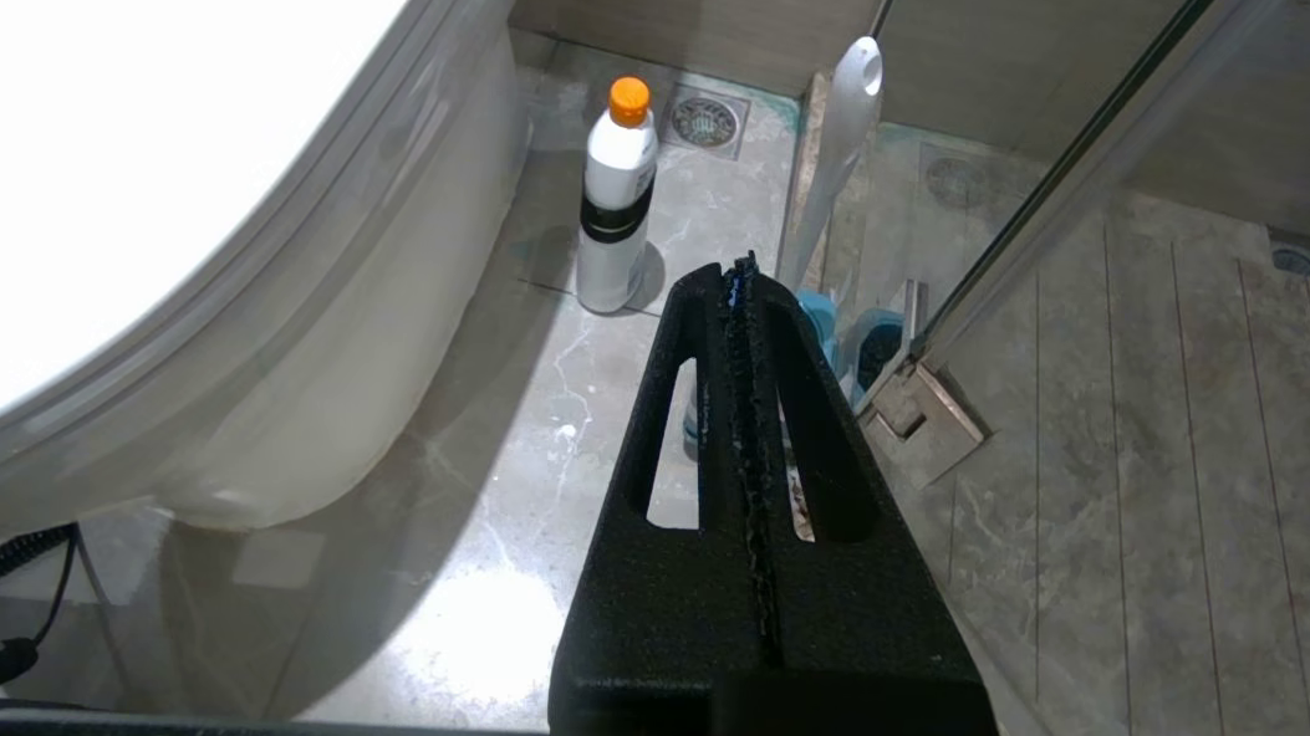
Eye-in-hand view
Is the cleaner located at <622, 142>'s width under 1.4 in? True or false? false
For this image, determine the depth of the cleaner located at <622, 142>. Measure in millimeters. It's 635 mm away.
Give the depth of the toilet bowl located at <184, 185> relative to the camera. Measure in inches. The toilet bowl located at <184, 185> sits about 13.3 in away.
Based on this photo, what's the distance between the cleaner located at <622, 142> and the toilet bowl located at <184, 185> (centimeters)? It's about 35.5 cm.
